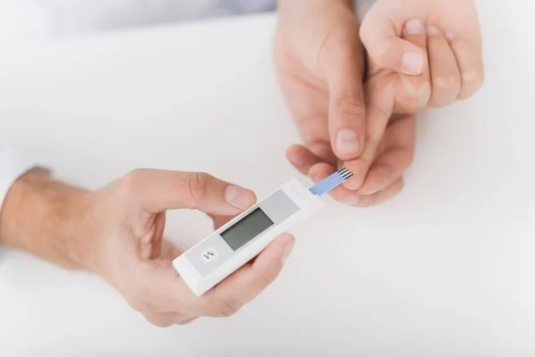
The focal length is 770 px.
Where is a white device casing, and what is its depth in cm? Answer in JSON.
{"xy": [255, 243], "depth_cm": 44.2}
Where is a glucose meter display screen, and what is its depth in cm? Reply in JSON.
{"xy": [247, 228], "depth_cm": 44.9}
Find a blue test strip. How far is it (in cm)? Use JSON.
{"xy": [331, 182], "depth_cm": 47.1}
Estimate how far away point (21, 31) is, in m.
0.70
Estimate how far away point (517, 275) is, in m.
0.55
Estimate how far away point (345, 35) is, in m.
0.58
